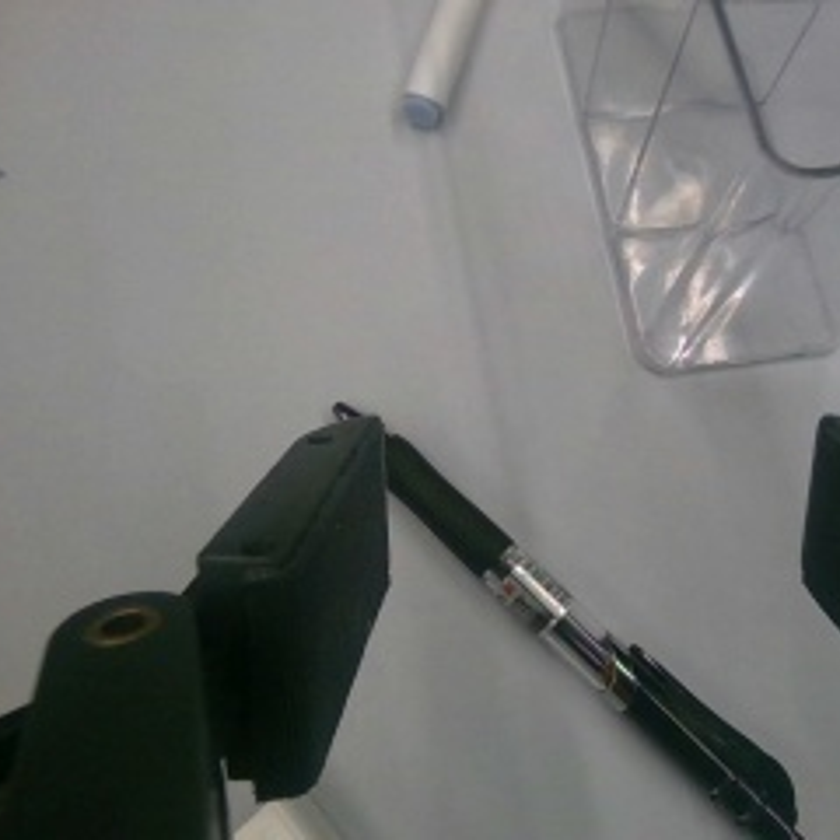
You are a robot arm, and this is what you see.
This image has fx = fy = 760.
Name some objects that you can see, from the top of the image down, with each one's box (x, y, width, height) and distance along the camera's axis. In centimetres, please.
- white marker: [402, 0, 84, 130]; 20.9 cm
- black pen: [385, 434, 417, 406]; 16.2 cm

